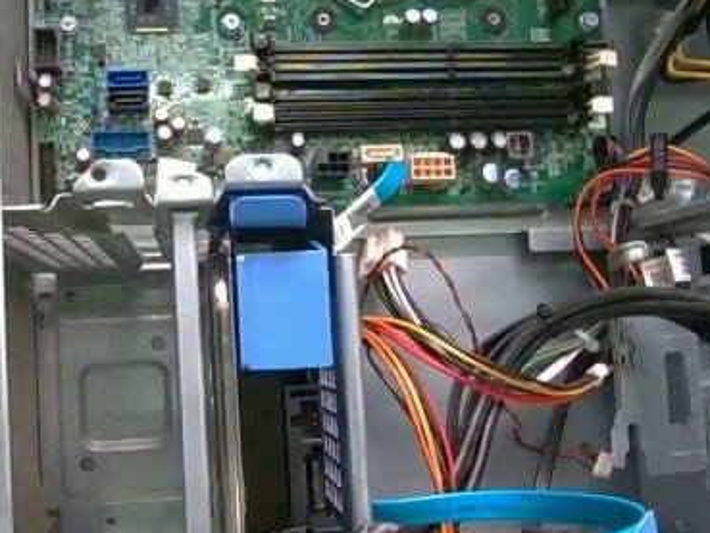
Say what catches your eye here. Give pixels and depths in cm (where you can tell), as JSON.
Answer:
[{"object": "blue data cable", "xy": [507, 512]}, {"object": "motherboard", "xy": [430, 99], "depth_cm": 33.2}, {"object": "disk", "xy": [285, 301], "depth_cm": 17.3}, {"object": "drive cage", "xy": [112, 389], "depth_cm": 31.2}]

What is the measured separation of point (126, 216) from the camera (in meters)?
0.191

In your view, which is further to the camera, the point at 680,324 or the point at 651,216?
the point at 651,216

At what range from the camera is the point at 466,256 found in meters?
0.345

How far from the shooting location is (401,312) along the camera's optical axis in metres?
0.311

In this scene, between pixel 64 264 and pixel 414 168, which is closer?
pixel 64 264

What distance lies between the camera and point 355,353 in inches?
7.33

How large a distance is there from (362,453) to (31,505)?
0.155m

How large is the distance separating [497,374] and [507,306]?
0.299ft

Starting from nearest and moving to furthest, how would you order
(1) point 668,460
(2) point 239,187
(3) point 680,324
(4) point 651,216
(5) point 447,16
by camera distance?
(2) point 239,187
(3) point 680,324
(1) point 668,460
(4) point 651,216
(5) point 447,16

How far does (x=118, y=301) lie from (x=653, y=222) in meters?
0.221

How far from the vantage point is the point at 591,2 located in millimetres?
357

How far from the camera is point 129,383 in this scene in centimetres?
31.4

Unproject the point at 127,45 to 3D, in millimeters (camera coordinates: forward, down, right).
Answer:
(311, -93, -95)

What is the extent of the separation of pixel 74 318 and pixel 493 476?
0.640 feet

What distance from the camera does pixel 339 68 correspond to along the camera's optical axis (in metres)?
0.324

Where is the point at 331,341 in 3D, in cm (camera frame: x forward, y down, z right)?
(17.5, 1.7, -0.6)

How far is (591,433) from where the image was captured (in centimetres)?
34.7
